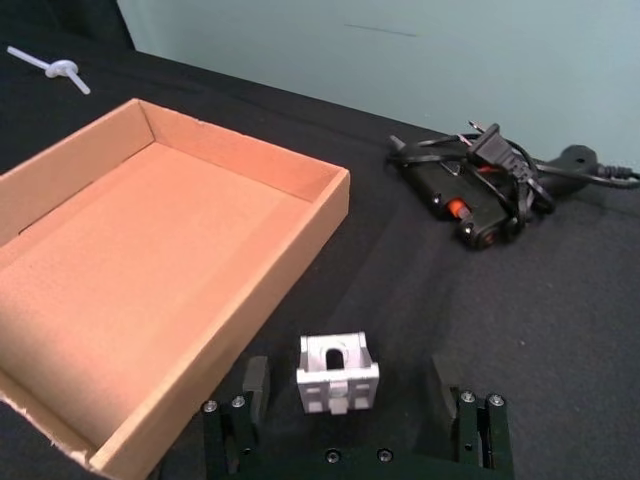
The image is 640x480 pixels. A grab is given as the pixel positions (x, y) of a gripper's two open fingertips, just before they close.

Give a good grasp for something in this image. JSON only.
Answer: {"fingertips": [[255, 421], [416, 379]]}

